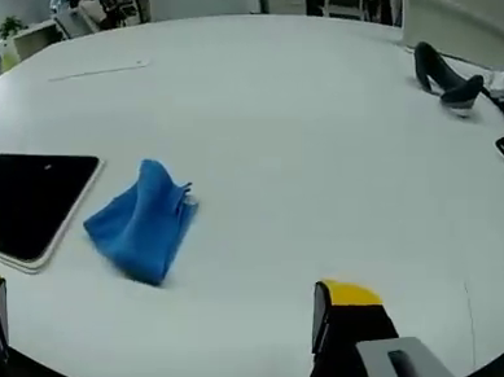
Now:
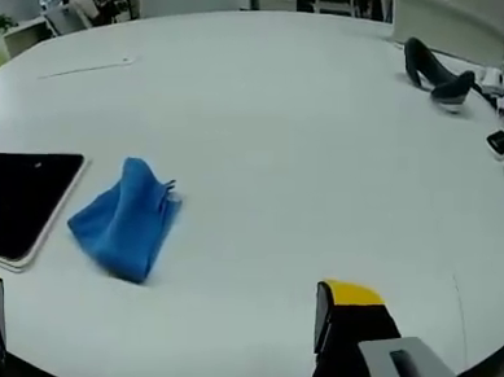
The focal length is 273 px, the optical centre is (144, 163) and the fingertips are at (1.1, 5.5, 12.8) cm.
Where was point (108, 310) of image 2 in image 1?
[123, 311]
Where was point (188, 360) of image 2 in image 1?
[202, 362]
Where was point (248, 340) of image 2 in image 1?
[259, 341]
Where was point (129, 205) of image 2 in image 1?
[147, 207]
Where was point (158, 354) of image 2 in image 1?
[173, 355]
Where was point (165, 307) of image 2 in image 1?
[179, 309]
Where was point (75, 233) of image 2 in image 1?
[91, 235]
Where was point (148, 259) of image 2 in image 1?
[165, 261]
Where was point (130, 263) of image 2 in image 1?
[147, 265]
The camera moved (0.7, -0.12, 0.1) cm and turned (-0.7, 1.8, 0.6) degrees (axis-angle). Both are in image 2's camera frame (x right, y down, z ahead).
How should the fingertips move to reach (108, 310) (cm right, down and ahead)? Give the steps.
Same point in image 1: (123, 311)
Lens distortion: too large to triangulate
Estimated depth: about 18.1 cm
Right of the camera: about -2.7 cm
Down from the camera: about 11.0 cm
Offset = (right, down, depth) - fingertips = (-2.7, 11.0, 18.1) - (1.1, 5.5, 12.8) = (-3.8, 5.5, 5.3) cm
If I closed now, would that point be between the fingertips? no
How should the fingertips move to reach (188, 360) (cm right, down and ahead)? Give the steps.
Same point in image 1: (202, 362)
Lens distortion: too large to triangulate
Estimated depth: about 14.1 cm
Right of the camera: about 2.9 cm
Down from the camera: about 12.8 cm
Offset = (right, down, depth) - fingertips = (2.9, 12.8, 14.1) - (1.1, 5.5, 12.8) = (1.8, 7.3, 1.3) cm
If I closed now, would that point be between the fingertips? no
